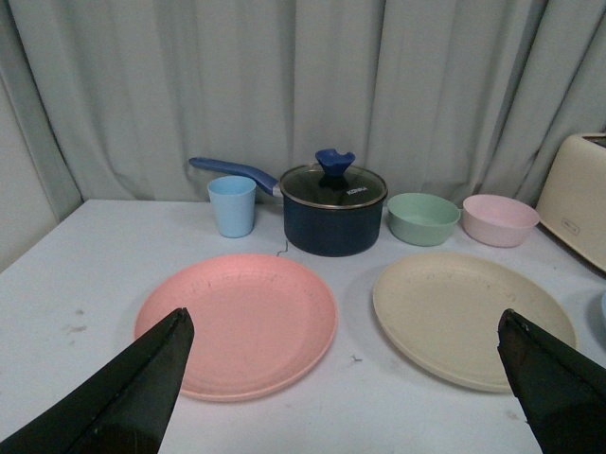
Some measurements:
Would the hand remain short of the pink plate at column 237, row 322 following a 20 inches forward move along its axis? Answer yes or no.

No

hmm, the pink plate... left of my hand or right? Reply in plain English.

Relative to the gripper, the pink plate is on the left.

